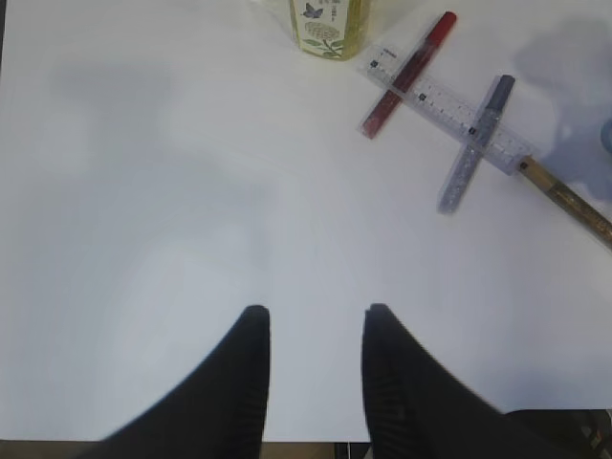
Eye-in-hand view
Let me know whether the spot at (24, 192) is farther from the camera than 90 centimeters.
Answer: No
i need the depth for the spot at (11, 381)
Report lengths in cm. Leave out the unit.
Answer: 39.4
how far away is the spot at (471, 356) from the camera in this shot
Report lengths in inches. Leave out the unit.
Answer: 15.0
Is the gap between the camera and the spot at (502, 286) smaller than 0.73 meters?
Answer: Yes
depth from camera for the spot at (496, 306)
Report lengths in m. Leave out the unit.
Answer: 0.386
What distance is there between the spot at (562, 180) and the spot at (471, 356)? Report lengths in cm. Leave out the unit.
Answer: 16.5
